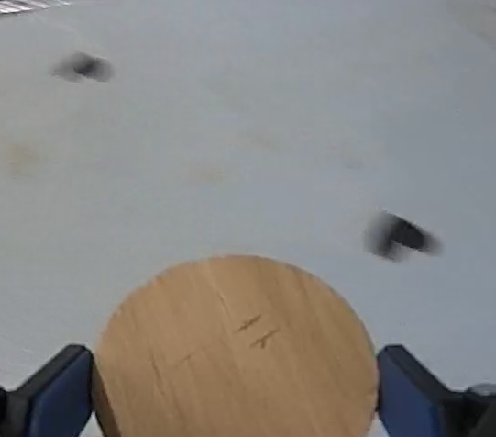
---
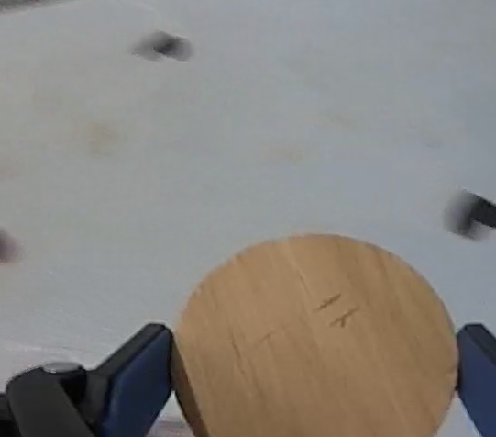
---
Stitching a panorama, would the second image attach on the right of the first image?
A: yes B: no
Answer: B
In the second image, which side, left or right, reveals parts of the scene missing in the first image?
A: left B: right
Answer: A
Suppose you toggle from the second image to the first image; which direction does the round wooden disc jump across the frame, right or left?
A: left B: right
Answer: A
